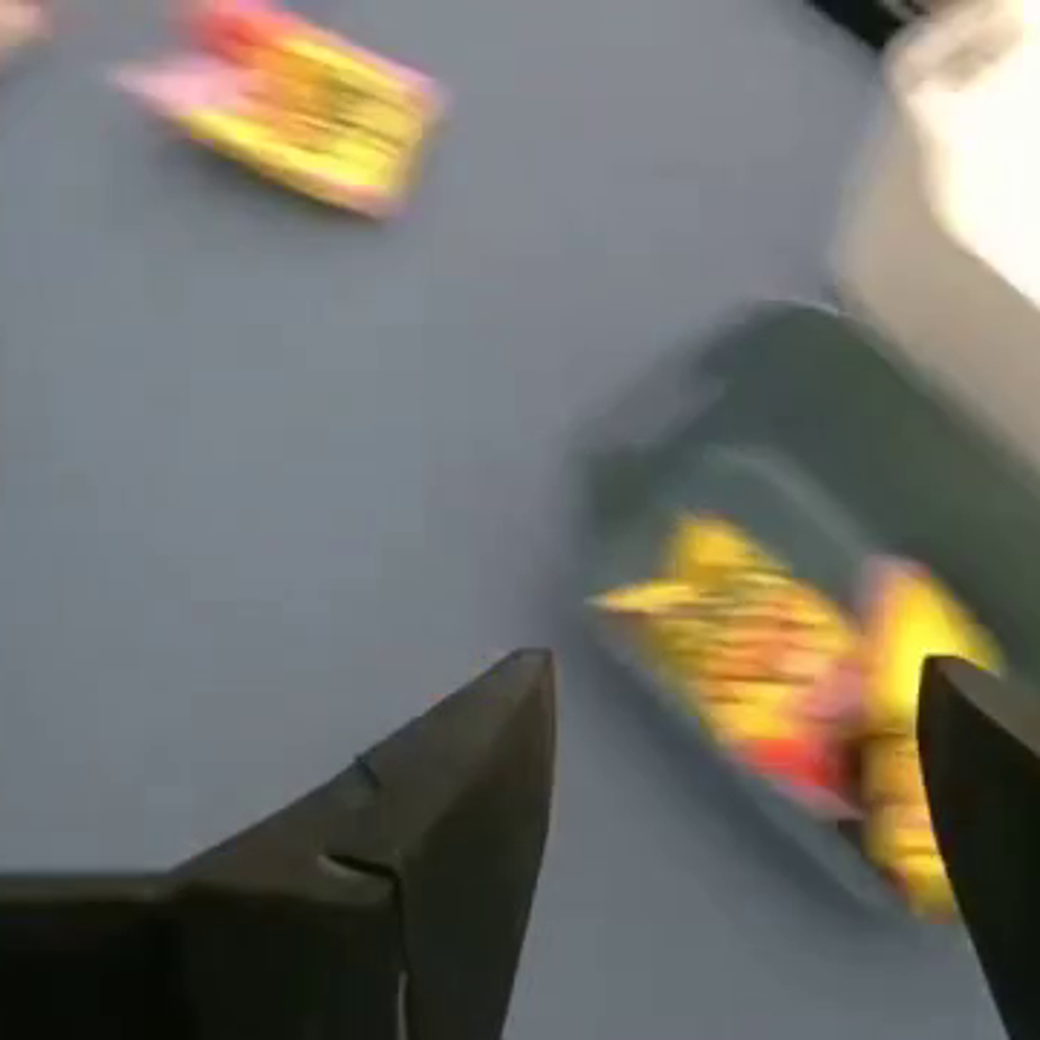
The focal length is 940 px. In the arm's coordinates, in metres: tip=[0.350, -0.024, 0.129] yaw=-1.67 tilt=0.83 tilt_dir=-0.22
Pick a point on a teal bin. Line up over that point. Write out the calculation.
Teal bin: pixel (784, 434)
Where the gripper would land: (626, 848)
Offset right in the image ≈ 0.044 m
Offset up in the image ≈ 0.117 m
Image right, in the arm's axes = (cos(yaw), sin(yaw)) = (cos(-1.67), sin(-1.67)) = (-0.099, -0.995)
Image up, in the arm's axes = (-sin(yaw), cos(yaw)) = (0.995, -0.099)
Move = offset right * image right + offset up * image up = 0.044 * (-0.099, -0.995) + 0.117 * (0.995, -0.099) = (0.112, -0.055) m
New position = tip + move = (0.350, -0.024) + (0.112, -0.055) = (0.462, -0.079) m
Length of the move = sqrt(0.112^2 + (-0.055)^2) = 0.125 m
Lined up before moving (within 0.02 m)? 0.125 >= 0.02, so no
